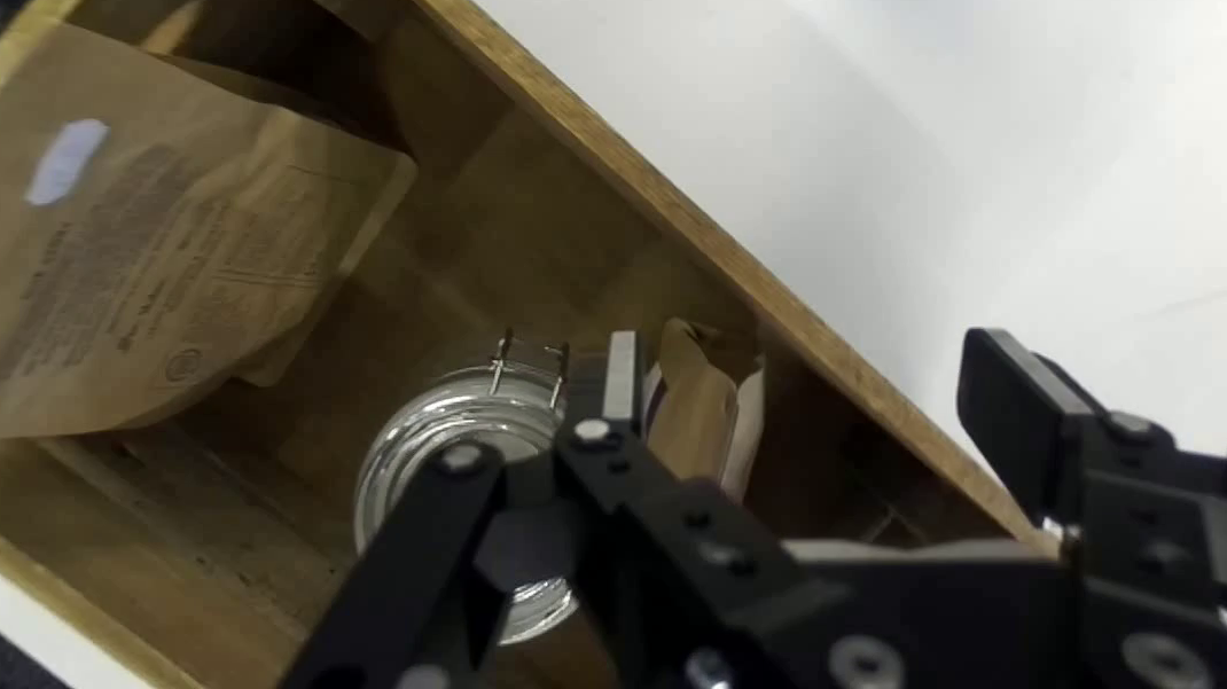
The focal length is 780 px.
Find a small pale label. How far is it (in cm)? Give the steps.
Pixel: (67, 162)
Opposite edges: (36, 205), (93, 119)
Apparent span = sqrt((93 - 36)**2 + (205 - 119)**2) = 103 px
True span ~ 2.6 cm
Depth = focal length * true span / apparent span = 780 * 2.6 / 103 = 19.7 cm
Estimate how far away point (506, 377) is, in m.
0.28
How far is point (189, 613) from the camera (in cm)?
25.8
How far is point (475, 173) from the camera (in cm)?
36.4
